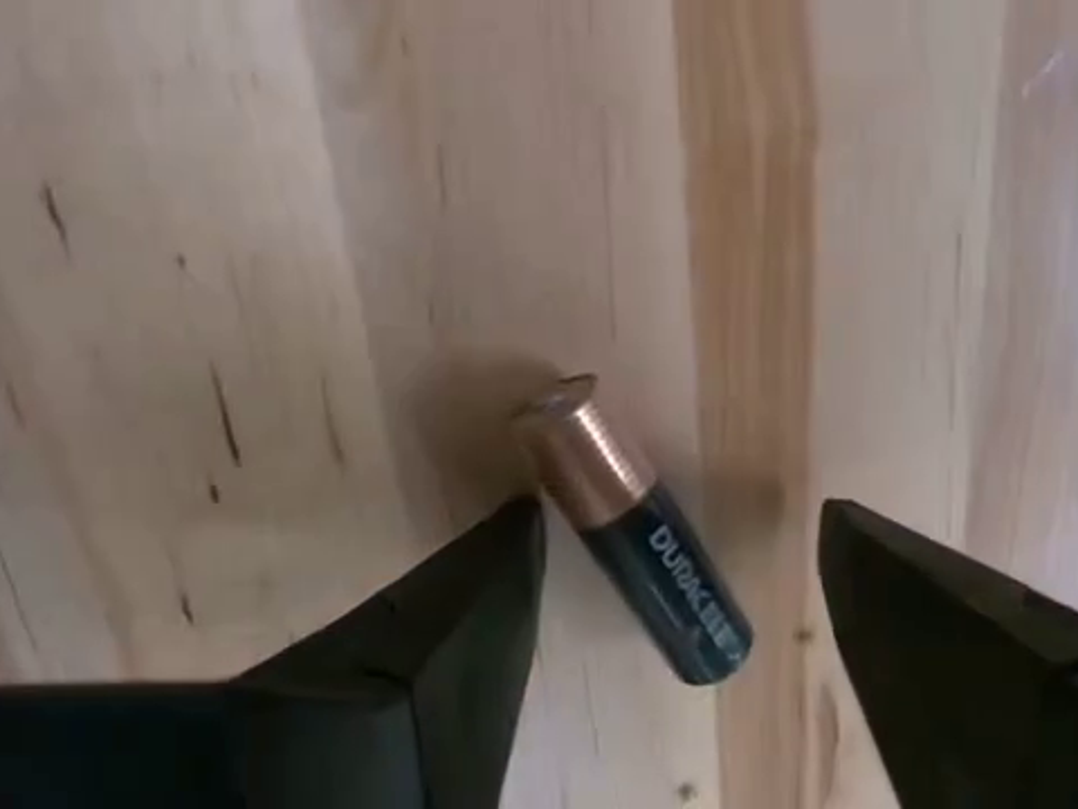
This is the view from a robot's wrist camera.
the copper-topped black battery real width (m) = 0.012
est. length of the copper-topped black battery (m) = 0.045
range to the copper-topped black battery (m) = 0.090
